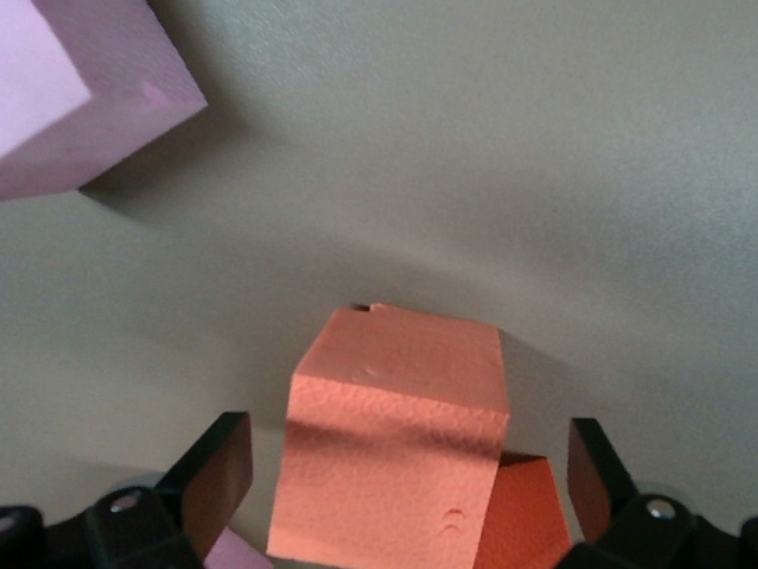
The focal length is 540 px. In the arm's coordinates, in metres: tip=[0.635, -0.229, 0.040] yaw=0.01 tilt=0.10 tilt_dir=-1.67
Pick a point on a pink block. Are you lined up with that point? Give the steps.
Pink block: pixel (399, 400)
Where the gripper would land: (410, 444)
Error right in the picture: about -0.002 m
Error up in the picture: about 0.023 m
Picture right, in the arm's axes = (cos(yaw), sin(yaw)) = (cos(0.01), sin(0.01)) = (1.000, 0.010)
Picture up, in the arm's axes = (-sin(yaw), cos(yaw)) = (-0.010, 1.000)
Move = error right * picture right + error up * picture up = -0.002 * (1.000, 0.010) + 0.023 * (-0.010, 1.000) = (-0.002, 0.023) m
New position = tip + move = (0.635, -0.229) + (-0.002, 0.023) = (0.633, -0.206) m
Distance to move = sqrt((-0.002)^2 + 0.023^2) = 0.023 m
Lined up (within 0.02 m)? 0.023 >= 0.02, so no
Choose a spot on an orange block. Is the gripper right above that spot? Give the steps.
Orange block: pixel (526, 527)
Where the gripper would land: (410, 444)
Error right in the picture: about 0.038 m
Error up in the picture: about -0.039 m
Picture right, in the arm's axes = (cos(yaw), sin(yaw)) = (cos(0.01), sin(0.01)) = (1.000, 0.010)
Picture up, in the arm's axes = (-sin(yaw), cos(yaw)) = (-0.010, 1.000)
Move = error right * picture right + error up * picture up = 0.038 * (1.000, 0.010) + (-0.039) * (-0.010, 1.000) = (0.038, -0.039) m
New position = tip + move = (0.635, -0.229) + (0.038, -0.039) = (0.673, -0.268) m
Distance to move = sqrt(0.038^2 + (-0.039)^2) = 0.054 m
Lined up (within 0.02 m)? 0.054 >= 0.02, so no
